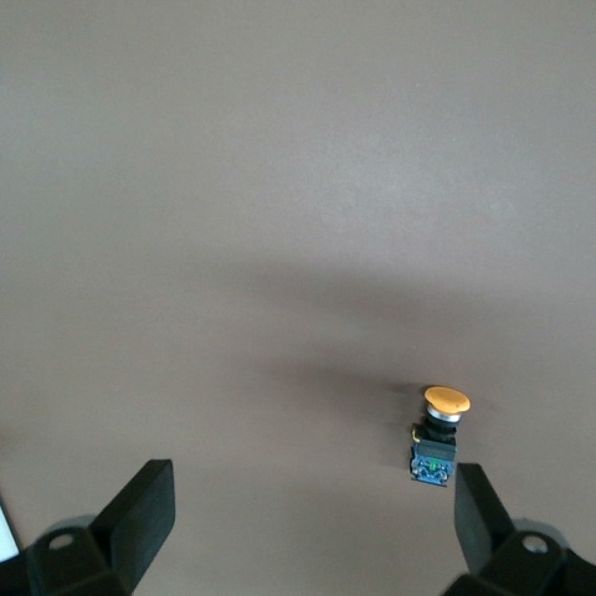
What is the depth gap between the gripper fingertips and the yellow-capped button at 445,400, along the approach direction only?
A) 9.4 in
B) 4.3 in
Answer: A) 9.4 in
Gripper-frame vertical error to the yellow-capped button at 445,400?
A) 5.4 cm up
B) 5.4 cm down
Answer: B) 5.4 cm down
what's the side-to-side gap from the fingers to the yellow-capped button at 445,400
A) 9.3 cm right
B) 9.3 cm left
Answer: A) 9.3 cm right
